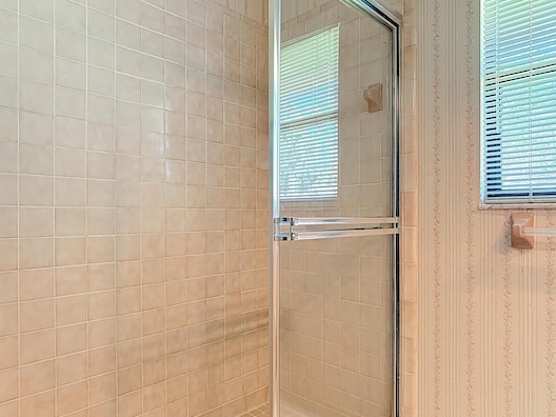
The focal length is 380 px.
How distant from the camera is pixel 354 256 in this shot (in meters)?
1.37

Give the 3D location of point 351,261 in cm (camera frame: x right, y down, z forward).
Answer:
(27, 19, 136)

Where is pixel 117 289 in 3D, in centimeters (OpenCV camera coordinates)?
(-63, 32, 149)

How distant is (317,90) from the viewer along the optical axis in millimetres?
1210

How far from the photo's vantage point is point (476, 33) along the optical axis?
1.32m

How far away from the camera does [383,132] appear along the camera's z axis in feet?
4.81

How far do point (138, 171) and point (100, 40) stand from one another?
1.65 feet

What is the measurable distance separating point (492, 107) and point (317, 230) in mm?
744

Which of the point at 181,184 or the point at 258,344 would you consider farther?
the point at 258,344

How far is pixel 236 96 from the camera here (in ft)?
6.21

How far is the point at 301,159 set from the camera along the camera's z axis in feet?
3.80

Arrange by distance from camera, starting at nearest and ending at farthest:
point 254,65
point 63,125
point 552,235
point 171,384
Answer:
1. point 552,235
2. point 63,125
3. point 171,384
4. point 254,65

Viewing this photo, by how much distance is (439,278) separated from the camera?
55.7 inches

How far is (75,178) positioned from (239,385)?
1259mm

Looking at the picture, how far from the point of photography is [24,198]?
1268mm

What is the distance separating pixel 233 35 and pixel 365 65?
80 cm

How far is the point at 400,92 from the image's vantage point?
1.51 meters

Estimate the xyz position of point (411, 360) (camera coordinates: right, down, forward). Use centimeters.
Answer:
(53, 60, 148)

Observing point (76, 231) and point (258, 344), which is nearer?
point (76, 231)

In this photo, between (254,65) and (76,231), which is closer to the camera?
(76,231)

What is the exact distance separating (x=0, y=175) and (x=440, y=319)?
5.27 ft

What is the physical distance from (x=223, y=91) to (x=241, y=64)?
19cm

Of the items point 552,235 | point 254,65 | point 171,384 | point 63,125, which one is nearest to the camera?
point 552,235
